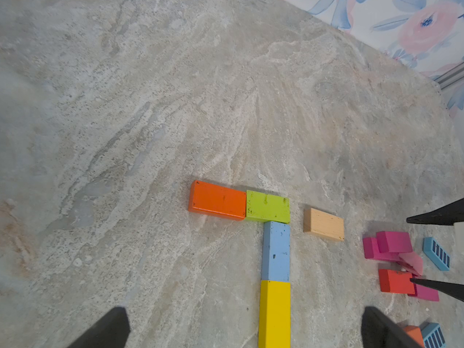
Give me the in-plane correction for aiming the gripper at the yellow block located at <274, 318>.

29 millimetres right, 143 millimetres down.

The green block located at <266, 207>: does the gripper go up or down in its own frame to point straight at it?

Down.

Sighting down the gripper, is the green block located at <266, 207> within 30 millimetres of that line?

Nope.

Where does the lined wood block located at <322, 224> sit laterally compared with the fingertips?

100 millimetres right.

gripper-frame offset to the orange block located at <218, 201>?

29 millimetres left, 49 millimetres down, 156 millimetres forward.

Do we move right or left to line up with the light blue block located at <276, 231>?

Right.

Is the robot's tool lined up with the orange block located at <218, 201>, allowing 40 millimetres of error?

Nope.

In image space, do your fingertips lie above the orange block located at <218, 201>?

Nope.

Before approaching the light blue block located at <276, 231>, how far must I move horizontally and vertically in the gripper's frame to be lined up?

35 millimetres right, 91 millimetres down.

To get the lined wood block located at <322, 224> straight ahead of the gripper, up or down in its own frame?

Down.

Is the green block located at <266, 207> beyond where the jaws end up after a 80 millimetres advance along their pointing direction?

Yep.

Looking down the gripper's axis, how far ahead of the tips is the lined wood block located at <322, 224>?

Around 196 millimetres.

